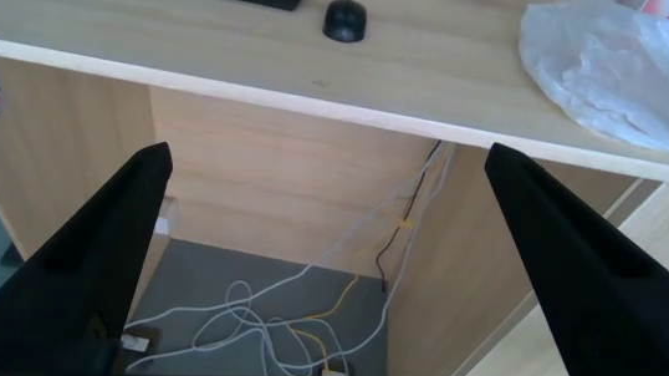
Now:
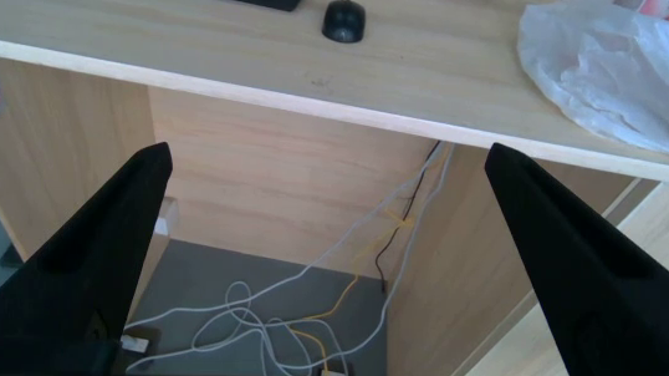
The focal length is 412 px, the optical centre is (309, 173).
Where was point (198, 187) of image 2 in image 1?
[199, 186]
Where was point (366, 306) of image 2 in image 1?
[366, 306]
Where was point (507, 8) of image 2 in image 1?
[509, 7]
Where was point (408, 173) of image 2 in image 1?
[409, 173]
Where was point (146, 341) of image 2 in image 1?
[146, 341]
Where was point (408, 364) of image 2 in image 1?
[409, 363]
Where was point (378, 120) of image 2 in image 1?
[380, 119]
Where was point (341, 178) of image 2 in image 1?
[342, 178]
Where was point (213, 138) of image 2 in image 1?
[214, 138]
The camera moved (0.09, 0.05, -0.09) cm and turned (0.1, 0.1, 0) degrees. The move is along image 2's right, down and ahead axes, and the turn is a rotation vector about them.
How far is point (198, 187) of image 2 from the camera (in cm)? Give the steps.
In image 1: (199, 186)
Lens distortion: small
Corrected for the turn = (199, 186) rotated by (-0.1, -0.1, 0) degrees = (198, 187)
Shift in x = 198 − 198 = 0 px, too small to triangulate
Depth ≈ 111.9 cm
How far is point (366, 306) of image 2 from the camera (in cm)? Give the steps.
In image 1: (366, 306)
Lens distortion: small
Corrected for the turn = (366, 306) rotated by (-0.1, -0.1, 0) degrees = (365, 307)
Shift in x = 365 − 366 = -1 px, too small to triangulate
Depth ≈ 122.3 cm
